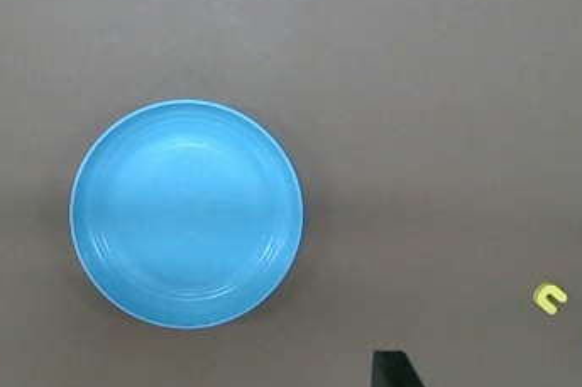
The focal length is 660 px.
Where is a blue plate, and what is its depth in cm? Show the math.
Position in the image: (188, 201)
Edge pixels: (105, 133), (268, 295)
Apparent span = √((268 - 105)² + (295 - 133)²) = 230 px
Actual span ≈ 19.6 cm
Depth = focal length · actual span / apparent span = 660 · 19.6 / 230 = 56.2 cm
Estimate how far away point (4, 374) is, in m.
0.586
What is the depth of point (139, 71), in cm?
57.1
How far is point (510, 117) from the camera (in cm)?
58.0
